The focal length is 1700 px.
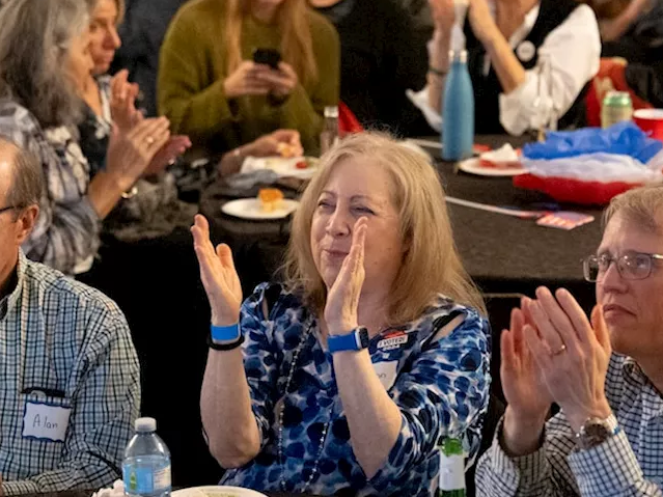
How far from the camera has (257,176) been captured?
4551 mm

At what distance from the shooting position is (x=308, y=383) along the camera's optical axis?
2796 mm

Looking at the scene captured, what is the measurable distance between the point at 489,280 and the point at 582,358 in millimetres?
1422

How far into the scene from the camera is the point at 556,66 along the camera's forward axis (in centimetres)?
514

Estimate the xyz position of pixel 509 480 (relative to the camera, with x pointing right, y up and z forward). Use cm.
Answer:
(24, -32, 232)

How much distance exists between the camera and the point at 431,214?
2.82 metres

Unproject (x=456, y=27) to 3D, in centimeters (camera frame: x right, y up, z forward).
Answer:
(37, 65, 499)

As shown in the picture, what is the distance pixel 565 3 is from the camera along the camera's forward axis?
17.4 feet

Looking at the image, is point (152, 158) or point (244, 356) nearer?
point (244, 356)

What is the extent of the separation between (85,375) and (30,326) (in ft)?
0.41

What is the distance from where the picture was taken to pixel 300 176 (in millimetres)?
4576

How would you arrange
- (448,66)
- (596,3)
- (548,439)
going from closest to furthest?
(548,439)
(448,66)
(596,3)

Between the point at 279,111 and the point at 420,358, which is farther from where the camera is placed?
the point at 279,111

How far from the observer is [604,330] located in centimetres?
227

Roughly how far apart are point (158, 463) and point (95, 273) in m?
2.11

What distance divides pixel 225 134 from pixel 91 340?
244cm

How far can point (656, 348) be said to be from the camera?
243 cm

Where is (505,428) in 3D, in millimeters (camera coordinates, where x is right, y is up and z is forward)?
(242, -249, 2353)

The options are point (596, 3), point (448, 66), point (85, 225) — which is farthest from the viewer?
point (596, 3)

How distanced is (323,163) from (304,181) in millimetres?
1693

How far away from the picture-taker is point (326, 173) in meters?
2.86

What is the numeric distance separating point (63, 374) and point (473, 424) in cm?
69

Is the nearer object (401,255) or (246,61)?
(401,255)
